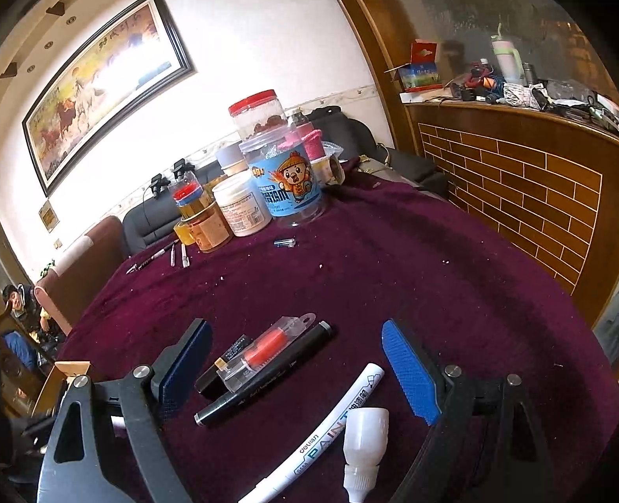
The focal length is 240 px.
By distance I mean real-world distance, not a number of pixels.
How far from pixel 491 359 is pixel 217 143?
5.646 ft

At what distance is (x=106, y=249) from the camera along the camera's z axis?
1286 mm

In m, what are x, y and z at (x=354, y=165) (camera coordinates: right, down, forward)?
(0.107, -0.203, 0.540)

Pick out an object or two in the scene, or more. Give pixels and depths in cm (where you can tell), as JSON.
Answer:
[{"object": "small white bottle", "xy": [366, 441], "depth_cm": 10.4}, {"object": "white paint pen", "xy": [320, 441], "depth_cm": 12.0}, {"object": "brick-patterned counter", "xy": [517, 185]}, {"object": "black marker", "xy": [263, 381], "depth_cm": 17.4}, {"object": "small black tube", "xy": [225, 362], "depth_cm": 19.2}]

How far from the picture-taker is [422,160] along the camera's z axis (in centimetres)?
101.6

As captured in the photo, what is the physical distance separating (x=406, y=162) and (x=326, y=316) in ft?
3.504

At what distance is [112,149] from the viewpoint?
4.132 feet

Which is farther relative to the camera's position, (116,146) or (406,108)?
(116,146)

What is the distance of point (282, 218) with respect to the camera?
15.79 inches

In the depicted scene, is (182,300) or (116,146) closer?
(182,300)

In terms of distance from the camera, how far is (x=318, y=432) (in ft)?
0.410

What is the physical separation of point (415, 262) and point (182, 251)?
1.580 ft

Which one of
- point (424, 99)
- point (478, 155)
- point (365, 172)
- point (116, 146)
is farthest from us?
point (116, 146)

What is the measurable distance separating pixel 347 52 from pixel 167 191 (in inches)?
62.45

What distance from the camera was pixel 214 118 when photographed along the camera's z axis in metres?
1.359

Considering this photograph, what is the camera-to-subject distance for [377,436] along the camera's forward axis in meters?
0.104

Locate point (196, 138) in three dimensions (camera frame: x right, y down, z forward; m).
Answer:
(-0.763, -0.777, 1.398)

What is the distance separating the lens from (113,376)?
0.750ft
